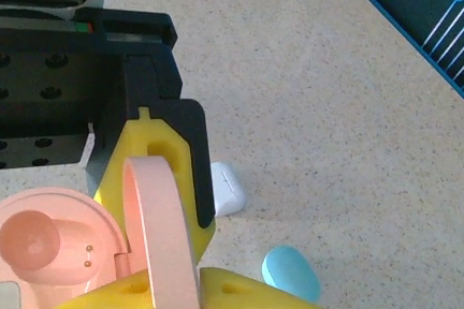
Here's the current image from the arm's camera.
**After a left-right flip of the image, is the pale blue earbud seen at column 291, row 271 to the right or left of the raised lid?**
Left.

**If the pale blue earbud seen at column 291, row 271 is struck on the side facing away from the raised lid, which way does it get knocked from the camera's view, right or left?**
Left.

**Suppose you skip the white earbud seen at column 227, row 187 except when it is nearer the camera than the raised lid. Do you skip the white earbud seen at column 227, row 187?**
Yes.

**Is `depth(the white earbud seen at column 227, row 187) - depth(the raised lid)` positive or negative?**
Positive.

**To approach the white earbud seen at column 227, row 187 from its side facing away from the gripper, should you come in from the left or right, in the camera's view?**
Right.

